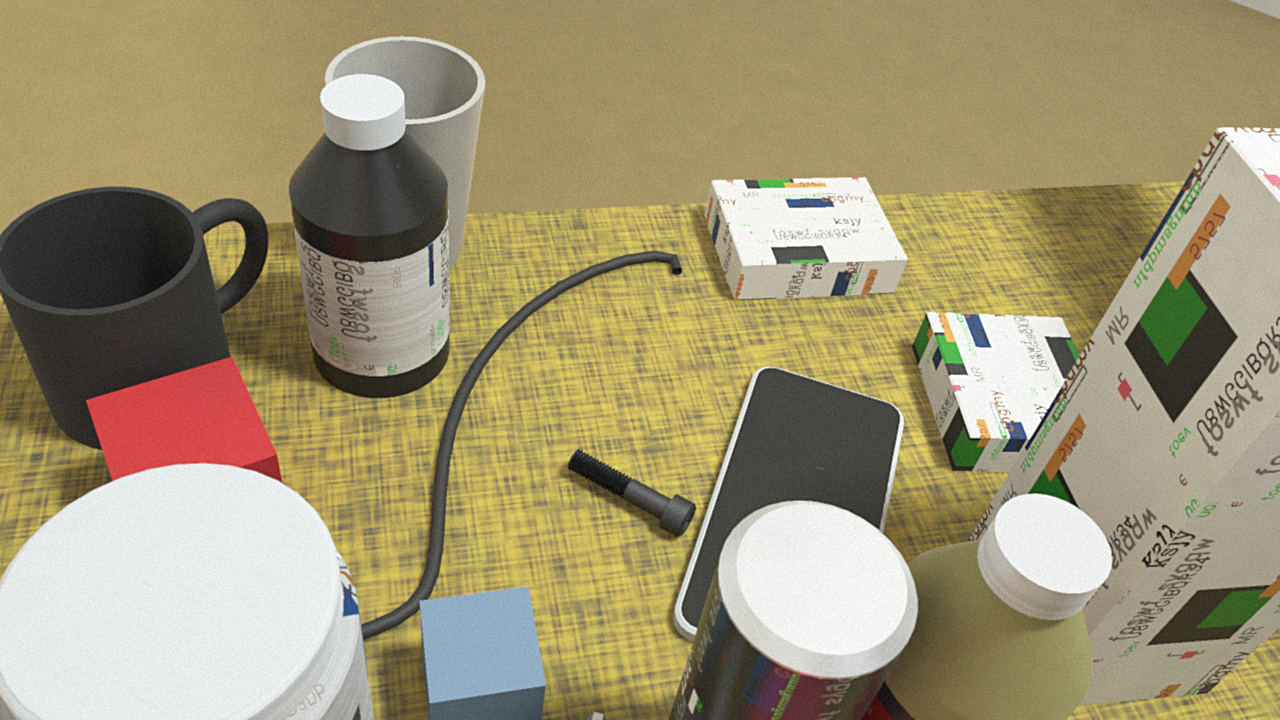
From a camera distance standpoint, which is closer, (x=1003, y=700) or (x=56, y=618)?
(x=56, y=618)

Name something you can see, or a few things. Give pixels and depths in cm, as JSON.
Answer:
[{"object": "bottle", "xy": [1001, 620], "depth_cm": 28.1}]

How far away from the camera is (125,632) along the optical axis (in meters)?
0.23

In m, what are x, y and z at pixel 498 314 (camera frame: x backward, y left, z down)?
(-0.520, 0.068, -0.022)

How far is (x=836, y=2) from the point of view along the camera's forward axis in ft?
6.99

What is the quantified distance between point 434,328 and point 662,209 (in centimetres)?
17.6

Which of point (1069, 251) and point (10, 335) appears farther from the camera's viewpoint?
point (1069, 251)

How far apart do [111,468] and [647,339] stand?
243 mm

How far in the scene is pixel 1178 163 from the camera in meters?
1.88

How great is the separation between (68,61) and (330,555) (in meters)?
1.74

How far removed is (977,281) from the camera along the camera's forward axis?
58.1 centimetres

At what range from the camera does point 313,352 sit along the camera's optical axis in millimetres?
478

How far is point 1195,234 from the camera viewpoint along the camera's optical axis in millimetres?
312

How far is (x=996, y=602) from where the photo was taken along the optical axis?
0.924 feet

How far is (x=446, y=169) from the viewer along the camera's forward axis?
48.1cm

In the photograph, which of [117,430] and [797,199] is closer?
[117,430]

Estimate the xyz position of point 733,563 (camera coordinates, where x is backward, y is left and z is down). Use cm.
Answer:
(-28.0, -2.4, 5.3)

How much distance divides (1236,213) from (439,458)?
0.995 feet
